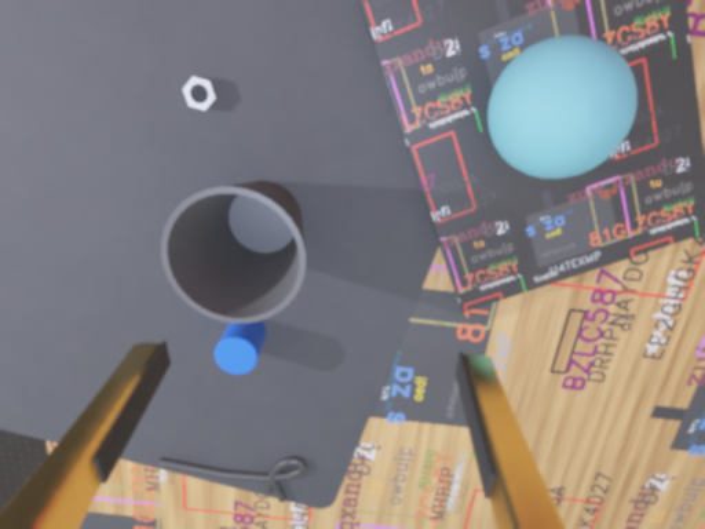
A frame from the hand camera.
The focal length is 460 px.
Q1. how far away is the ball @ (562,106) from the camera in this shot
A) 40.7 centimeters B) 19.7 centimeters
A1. B

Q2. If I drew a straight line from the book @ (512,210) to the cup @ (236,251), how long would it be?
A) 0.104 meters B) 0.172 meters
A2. B

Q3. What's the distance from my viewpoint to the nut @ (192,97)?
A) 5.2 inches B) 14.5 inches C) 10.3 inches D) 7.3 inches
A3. C

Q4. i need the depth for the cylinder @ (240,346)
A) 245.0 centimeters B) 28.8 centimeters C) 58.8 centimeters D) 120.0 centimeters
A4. B

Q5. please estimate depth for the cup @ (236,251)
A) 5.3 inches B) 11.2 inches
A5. B

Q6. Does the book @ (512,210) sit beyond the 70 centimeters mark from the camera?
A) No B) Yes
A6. A

